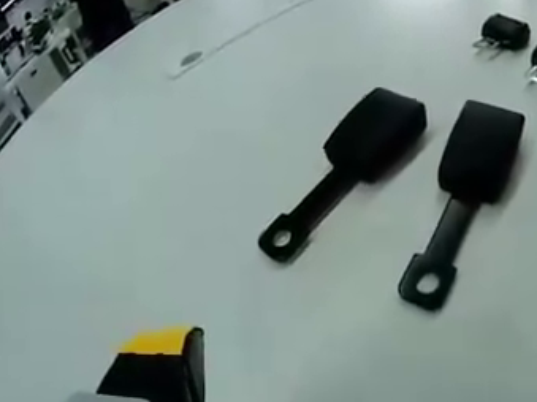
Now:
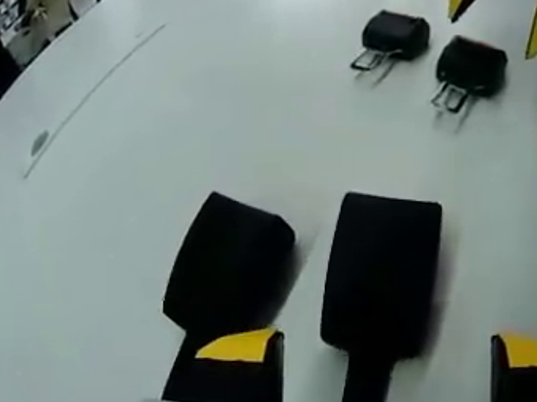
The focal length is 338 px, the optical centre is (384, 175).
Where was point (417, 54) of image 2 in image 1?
[519, 46]
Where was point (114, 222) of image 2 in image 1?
[278, 109]
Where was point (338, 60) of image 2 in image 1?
[458, 45]
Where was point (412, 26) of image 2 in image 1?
[518, 26]
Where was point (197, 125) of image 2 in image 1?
[354, 62]
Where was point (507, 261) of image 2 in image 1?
out of view
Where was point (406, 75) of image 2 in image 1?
[510, 58]
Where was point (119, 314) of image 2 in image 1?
[272, 161]
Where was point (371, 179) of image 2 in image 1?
hidden
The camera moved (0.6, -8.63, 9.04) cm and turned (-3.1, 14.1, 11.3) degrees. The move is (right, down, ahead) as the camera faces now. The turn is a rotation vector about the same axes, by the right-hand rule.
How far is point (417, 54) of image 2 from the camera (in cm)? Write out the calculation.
Match in image 1: (519, 46)
Lens distortion: too large to triangulate
Depth ≈ 28.5 cm
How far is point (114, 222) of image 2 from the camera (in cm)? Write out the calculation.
Match in image 1: (278, 109)
Lens distortion: too large to triangulate
Depth ≈ 18.6 cm
